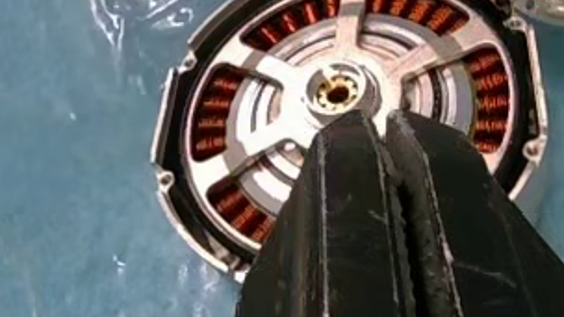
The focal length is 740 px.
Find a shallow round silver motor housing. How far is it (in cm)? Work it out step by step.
Location: (375, 32)
Opposite edges: (156, 139), (539, 65)
Apparent span = √((539 - 156)² + (139 - 65)²) = 390 px
Real span ≈ 9.0 cm
Distance = focal length · real span / apparent span = 740 · 9.0 / 390 = 17.1 cm
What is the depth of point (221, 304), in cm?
18.3
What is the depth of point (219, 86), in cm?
18.7
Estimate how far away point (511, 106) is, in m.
0.158
